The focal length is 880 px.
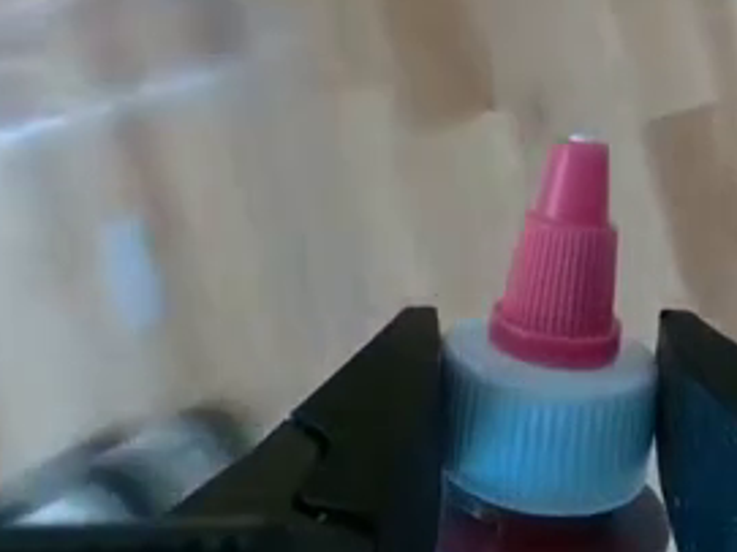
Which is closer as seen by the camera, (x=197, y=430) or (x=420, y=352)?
(x=420, y=352)

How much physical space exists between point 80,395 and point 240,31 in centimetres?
15.9

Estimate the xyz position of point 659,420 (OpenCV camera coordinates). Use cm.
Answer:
(3.3, 1.6, 9.6)

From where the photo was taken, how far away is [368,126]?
12.71 inches

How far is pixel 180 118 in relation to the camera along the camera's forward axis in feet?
1.14

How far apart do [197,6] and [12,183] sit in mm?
106

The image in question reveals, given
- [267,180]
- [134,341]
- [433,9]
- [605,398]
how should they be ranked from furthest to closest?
[134,341]
[267,180]
[433,9]
[605,398]

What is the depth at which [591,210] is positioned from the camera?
0.09 metres

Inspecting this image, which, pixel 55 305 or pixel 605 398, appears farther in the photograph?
pixel 55 305

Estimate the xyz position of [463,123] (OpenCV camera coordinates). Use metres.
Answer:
(0.035, -0.055, 0.311)

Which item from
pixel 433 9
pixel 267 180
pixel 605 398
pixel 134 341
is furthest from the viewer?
pixel 134 341

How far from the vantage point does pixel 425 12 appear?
31.1 centimetres

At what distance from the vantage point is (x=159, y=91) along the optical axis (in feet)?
1.14

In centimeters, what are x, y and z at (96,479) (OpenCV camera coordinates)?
(-10.2, 7.7, 35.9)

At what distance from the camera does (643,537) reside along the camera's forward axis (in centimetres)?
9.9

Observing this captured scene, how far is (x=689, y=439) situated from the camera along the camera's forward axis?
0.288ft

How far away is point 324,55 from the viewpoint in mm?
325

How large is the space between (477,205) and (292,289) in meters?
0.08

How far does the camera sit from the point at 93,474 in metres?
0.36

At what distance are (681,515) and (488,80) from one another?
236 millimetres

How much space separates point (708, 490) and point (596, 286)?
0.02 m

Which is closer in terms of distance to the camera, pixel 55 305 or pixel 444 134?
pixel 444 134

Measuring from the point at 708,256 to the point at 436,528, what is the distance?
229mm
